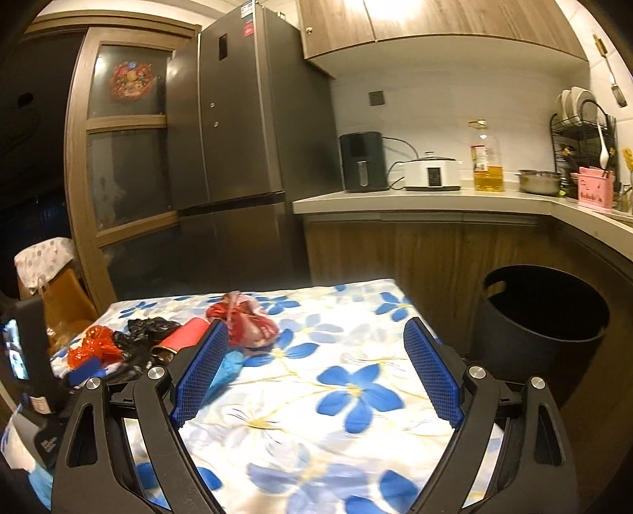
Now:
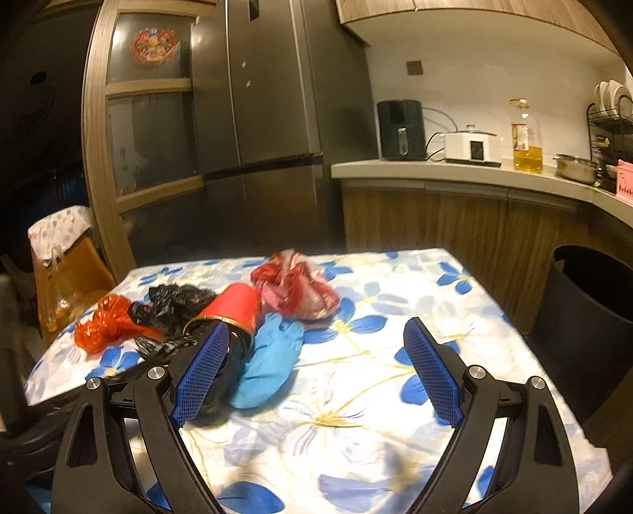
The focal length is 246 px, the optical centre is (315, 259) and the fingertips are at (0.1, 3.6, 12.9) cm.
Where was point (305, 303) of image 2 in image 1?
[247, 335]
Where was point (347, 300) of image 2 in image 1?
[289, 330]
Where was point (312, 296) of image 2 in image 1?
[252, 329]
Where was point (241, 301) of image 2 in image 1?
[197, 333]
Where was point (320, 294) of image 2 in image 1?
[259, 327]
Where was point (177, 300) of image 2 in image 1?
[150, 328]
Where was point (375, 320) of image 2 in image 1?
[307, 347]
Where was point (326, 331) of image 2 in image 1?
[265, 356]
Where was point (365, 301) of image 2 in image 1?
[304, 331]
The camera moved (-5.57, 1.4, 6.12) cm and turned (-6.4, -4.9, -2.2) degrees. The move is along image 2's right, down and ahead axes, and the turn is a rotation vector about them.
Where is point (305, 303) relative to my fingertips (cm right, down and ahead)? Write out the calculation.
Same point in image 1: (247, 335)
Lens distortion: too large to triangulate
Estimated depth ≈ 25.3 cm
Right of the camera ≈ -1.0 cm
Down from the camera ≈ 4.7 cm
Offset = (right, down, depth) - fingertips = (-1.0, 4.7, 25.3) - (0.1, 3.6, 12.9) = (-1.1, 1.1, 12.4) cm
If I closed now, would that point be between the fingertips? no
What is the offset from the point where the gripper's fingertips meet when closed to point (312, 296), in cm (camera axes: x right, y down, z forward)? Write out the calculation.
Same point in image 1: (252, 329)
Lens distortion: too large to triangulate
Estimated depth ≈ 25.6 cm
Right of the camera = (x - centre x) · depth / focal length = (312 - 315) · 25.6 / 246 = -0.3 cm
Down from the camera = (y - centre y) · depth / focal length = (296 - 259) · 25.6 / 246 = 3.9 cm
Offset = (right, down, depth) - fingertips = (-0.3, 3.9, 25.6) - (0.1, 3.6, 12.9) = (-0.4, 0.3, 12.7) cm
If I closed now, would that point be between the fingertips? no
